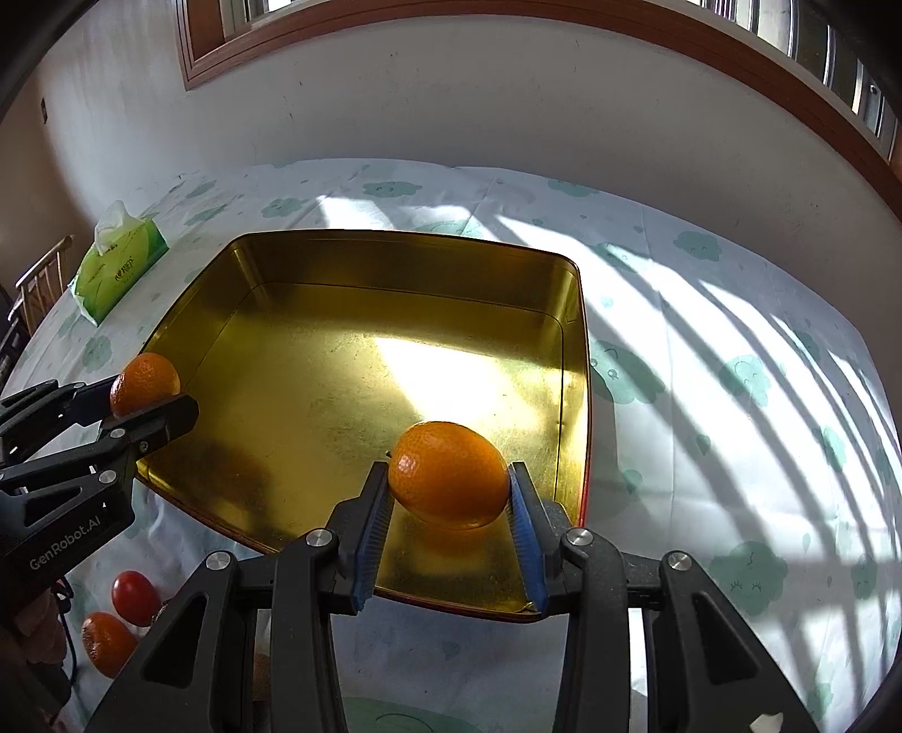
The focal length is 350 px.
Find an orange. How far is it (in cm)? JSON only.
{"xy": [446, 474], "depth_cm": 10.0}
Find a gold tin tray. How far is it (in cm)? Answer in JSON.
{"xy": [311, 344], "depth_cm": 20.6}
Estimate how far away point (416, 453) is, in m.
0.104
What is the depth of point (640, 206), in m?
0.316
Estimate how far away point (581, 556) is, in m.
0.069
